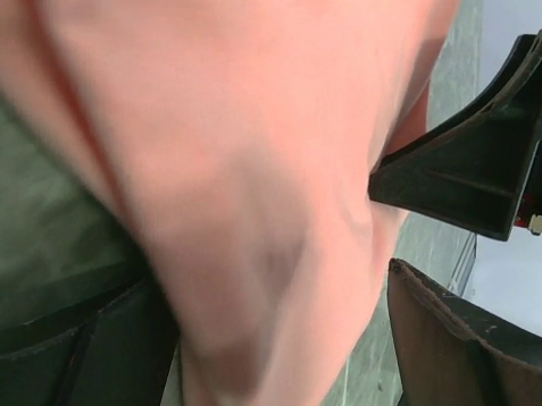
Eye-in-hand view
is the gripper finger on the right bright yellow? no, it's black
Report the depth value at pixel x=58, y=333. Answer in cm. 8.3
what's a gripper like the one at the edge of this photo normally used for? it's used for grabbing and holding things so they can be picked up or moved.
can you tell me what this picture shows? a close-up of a pinkish, peach-coloured cloth over a dark greenish-grey surface, with black gripper parts around the edges.
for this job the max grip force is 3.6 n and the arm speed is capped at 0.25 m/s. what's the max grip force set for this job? 3.6 n
